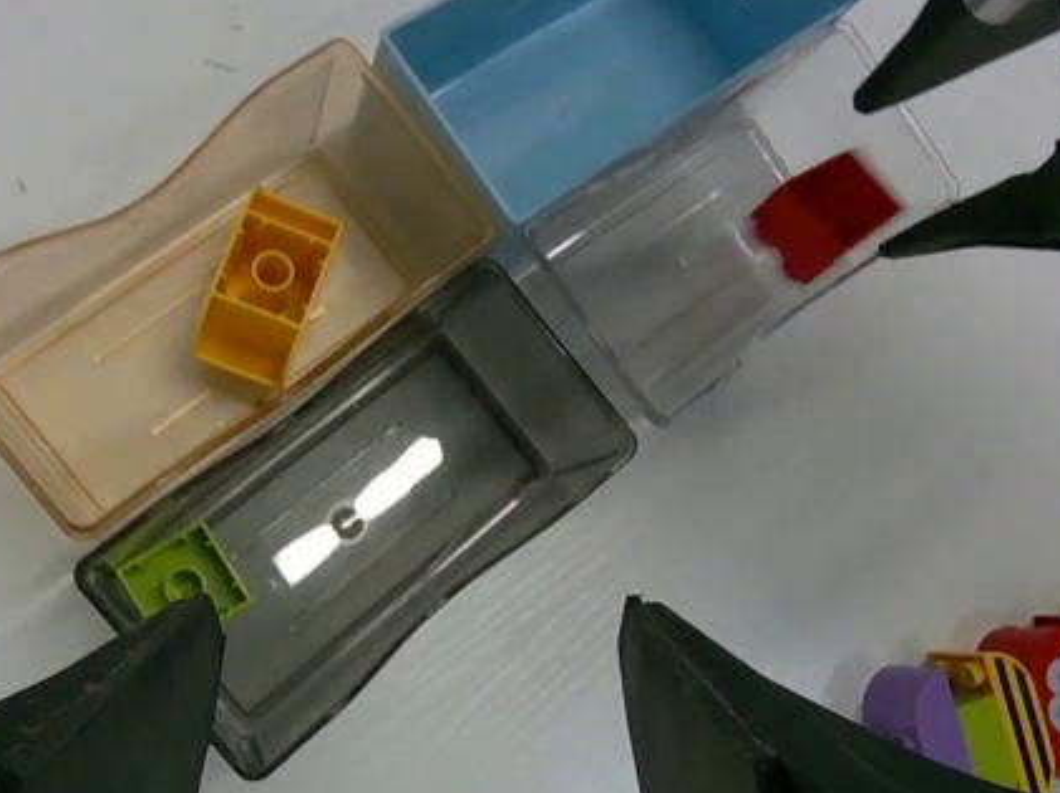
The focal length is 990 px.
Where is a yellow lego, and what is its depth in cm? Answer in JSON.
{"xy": [280, 253], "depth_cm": 31.6}
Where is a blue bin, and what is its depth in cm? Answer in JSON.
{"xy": [577, 51], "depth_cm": 39.9}
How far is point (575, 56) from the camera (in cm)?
39.8
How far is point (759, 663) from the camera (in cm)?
38.9
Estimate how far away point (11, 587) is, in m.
0.32
